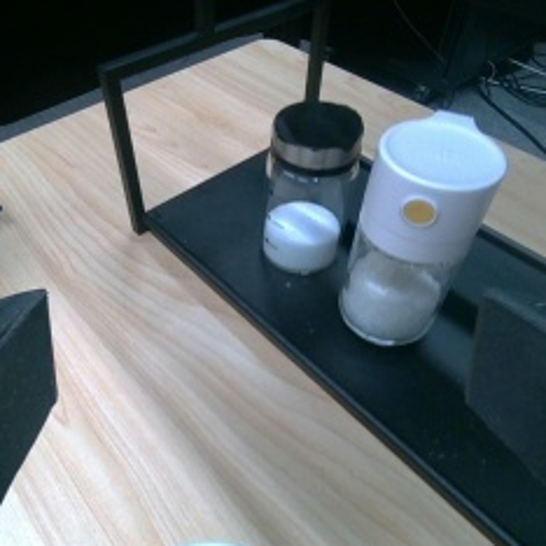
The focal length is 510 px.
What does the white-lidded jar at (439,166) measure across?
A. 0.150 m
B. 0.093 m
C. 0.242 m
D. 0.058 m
D. 0.058 m
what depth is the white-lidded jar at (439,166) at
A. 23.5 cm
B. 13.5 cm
A. 23.5 cm
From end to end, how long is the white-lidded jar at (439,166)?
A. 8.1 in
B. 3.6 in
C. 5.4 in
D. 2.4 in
C. 5.4 in
